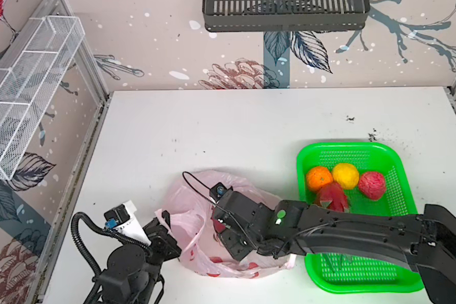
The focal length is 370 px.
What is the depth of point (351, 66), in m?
1.235
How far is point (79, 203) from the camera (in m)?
0.993
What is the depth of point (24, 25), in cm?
89.9
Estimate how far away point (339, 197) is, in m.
0.906
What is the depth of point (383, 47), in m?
1.180
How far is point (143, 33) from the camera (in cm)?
112.1
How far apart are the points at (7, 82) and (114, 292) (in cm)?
50.8
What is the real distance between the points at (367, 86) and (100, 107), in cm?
92.2
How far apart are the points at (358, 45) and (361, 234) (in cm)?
79.2
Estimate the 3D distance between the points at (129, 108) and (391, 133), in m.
0.851
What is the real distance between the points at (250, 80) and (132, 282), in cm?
81.6
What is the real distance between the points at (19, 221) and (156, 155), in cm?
36.7
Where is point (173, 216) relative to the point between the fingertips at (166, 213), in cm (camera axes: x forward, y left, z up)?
0.5, -1.4, -0.8
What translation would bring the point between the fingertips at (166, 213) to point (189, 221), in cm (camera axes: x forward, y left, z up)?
0.8, -4.7, -2.0
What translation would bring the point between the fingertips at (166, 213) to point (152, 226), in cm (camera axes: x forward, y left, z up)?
-7.7, 0.8, -0.7
